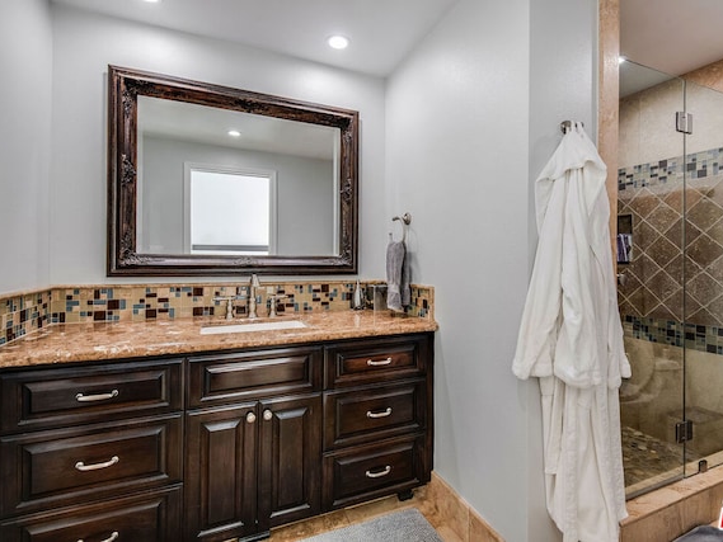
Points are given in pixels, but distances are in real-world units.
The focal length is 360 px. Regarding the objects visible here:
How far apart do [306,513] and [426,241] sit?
56.2 inches

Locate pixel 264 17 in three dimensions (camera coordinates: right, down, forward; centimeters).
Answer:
(-49, -130, 186)

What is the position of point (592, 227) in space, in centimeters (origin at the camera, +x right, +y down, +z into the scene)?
(82, -15, 124)

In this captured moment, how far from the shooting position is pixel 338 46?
2.08 m

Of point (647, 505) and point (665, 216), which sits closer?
point (647, 505)

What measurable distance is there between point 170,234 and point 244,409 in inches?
41.9

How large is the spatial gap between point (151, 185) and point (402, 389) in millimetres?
1687

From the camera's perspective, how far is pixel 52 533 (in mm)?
1279

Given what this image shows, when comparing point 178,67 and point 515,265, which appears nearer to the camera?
point 515,265

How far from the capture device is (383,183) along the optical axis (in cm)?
245

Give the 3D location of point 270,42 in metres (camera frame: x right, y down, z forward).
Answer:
(-0.52, -1.30, 2.07)

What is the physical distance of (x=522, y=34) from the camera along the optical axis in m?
1.33

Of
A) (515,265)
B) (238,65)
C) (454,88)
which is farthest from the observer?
(238,65)

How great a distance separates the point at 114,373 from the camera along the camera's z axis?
4.40 feet

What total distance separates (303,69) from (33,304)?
186cm

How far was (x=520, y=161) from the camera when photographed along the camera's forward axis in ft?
4.40

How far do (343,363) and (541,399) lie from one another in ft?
2.74

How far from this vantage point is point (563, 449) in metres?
1.24

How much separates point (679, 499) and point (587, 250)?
1301 millimetres

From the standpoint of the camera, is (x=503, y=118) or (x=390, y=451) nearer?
(x=503, y=118)

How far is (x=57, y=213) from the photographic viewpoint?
180 cm

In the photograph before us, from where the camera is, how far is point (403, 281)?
81.6 inches

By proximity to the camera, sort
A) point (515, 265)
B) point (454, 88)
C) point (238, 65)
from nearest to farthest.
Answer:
point (515, 265) < point (454, 88) < point (238, 65)
